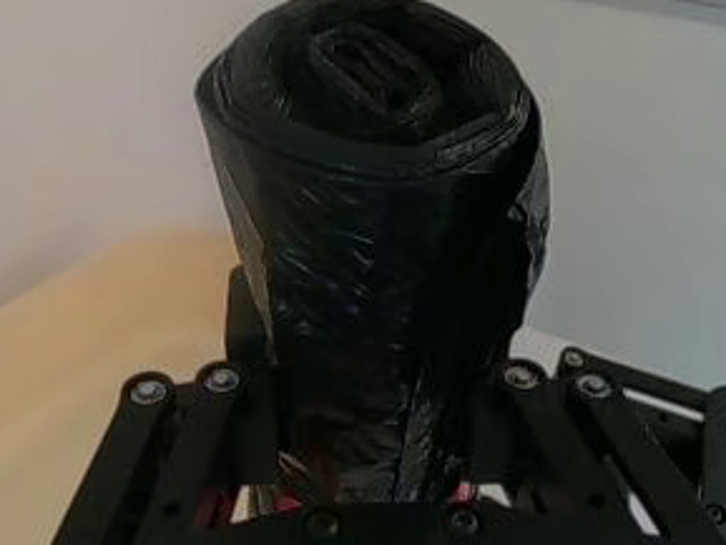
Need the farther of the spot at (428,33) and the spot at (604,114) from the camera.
The spot at (604,114)
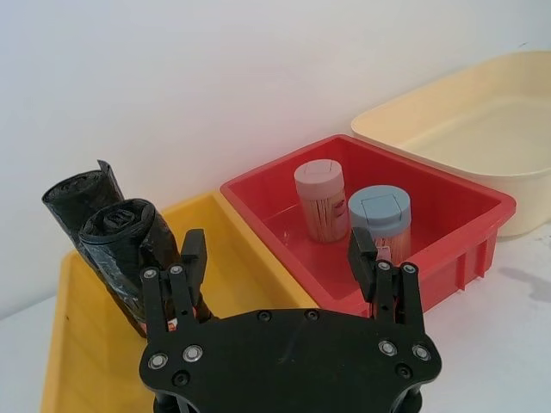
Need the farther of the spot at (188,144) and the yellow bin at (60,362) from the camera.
The spot at (188,144)
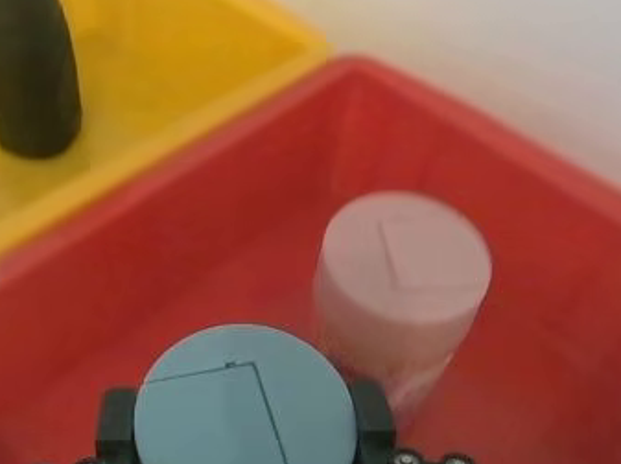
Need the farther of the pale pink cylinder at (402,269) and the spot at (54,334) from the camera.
The spot at (54,334)
